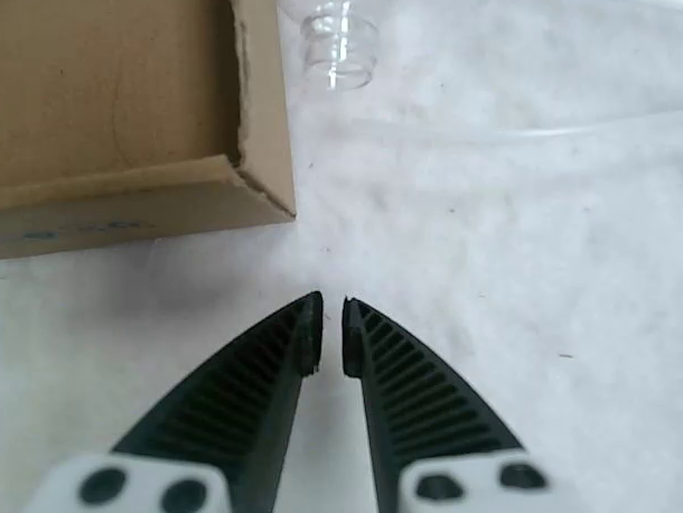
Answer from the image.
What is the depth value of the spot at x=127, y=416, in millimeters? Answer: ~174 millimetres
Estimate how far from the lens the spot at x=169, y=105 is. Report lengths in millimeters. Answer: ~163 millimetres
So how far away from us is the spot at x=209, y=75 in this picture, in millimeters? Answer: ~166 millimetres
what is distance between the spot at x=414, y=308 and the spot at x=576, y=468
Report lengths in millimeters. Answer: ~68 millimetres
Can you measure the spot at x=169, y=105 to the spot at x=209, y=75, in millimeters? Answer: ~16 millimetres
I need to know: is the spot at x=644, y=394 over 200 millimetres from the camera? Yes or no? Answer: no
Measure the straight-line distance from the spot at x=17, y=176 to the spot at x=644, y=394. Report lengths in millimeters. Answer: ~212 millimetres
